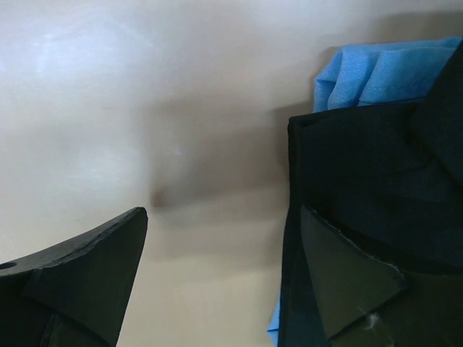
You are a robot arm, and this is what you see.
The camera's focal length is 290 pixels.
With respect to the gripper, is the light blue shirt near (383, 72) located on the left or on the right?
Right, judging by the image.
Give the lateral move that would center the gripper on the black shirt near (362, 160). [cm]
Roughly 6.2 centimeters to the right for the black shirt near (362, 160).
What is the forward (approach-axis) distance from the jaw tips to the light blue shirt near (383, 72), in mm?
Roughly 24 millimeters ahead of the tips.
